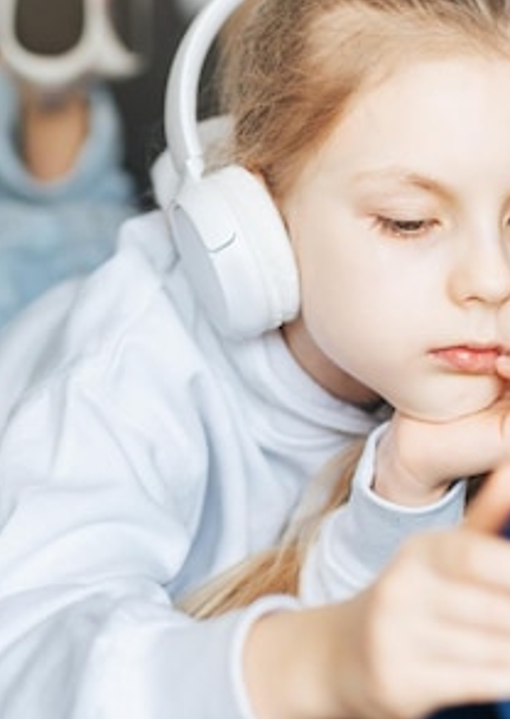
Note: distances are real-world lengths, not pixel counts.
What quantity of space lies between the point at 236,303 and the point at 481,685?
0.27 metres

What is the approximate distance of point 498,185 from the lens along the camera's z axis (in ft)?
3.03

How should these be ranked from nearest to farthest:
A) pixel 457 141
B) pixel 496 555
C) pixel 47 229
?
pixel 496 555, pixel 457 141, pixel 47 229

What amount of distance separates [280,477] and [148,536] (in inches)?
5.1

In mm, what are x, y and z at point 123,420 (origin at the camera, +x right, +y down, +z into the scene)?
(-66, 31, 1011)

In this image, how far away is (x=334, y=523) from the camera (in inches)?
39.3

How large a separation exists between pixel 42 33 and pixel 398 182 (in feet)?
2.63

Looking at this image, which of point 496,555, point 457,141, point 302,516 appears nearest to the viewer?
point 496,555

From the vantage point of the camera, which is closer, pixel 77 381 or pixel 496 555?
pixel 496 555

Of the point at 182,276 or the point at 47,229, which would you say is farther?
the point at 47,229

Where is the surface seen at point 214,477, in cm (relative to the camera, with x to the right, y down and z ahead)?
(-2, 6, 108)

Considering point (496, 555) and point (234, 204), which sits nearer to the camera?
point (496, 555)

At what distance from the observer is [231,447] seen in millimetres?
1067

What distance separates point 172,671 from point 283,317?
0.19 meters

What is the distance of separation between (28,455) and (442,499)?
0.68 feet

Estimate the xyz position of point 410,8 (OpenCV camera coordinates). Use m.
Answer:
(0.08, -0.17, 0.97)

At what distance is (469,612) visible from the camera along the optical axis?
2.42ft

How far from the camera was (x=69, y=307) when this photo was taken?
1171 mm

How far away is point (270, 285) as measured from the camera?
37.3 inches

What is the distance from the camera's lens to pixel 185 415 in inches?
41.0

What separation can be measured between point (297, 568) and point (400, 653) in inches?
11.9

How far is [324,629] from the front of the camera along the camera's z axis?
0.79 meters

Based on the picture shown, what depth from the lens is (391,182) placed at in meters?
0.92
